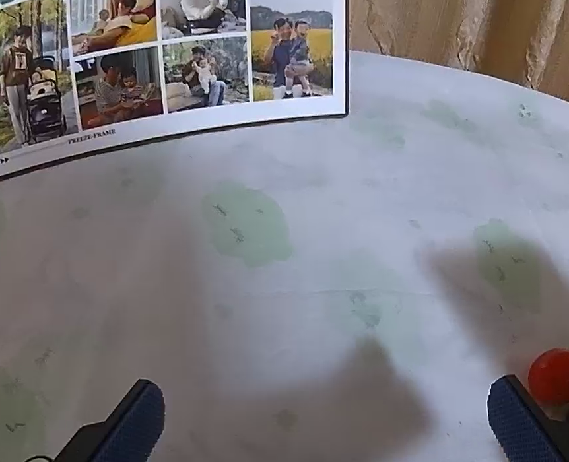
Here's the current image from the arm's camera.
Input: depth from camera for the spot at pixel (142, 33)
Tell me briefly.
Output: 25.4 centimeters, roughly.
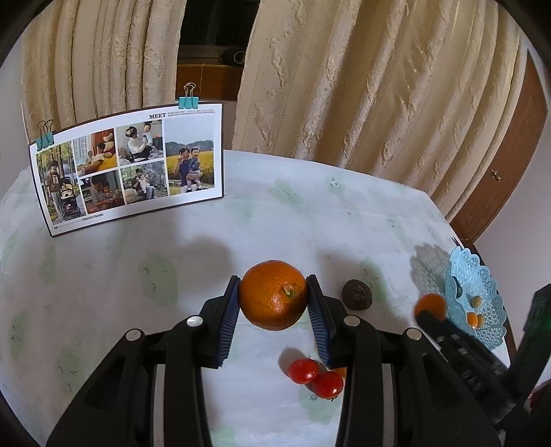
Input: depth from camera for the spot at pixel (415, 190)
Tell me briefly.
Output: 51.5 centimeters, roughly.
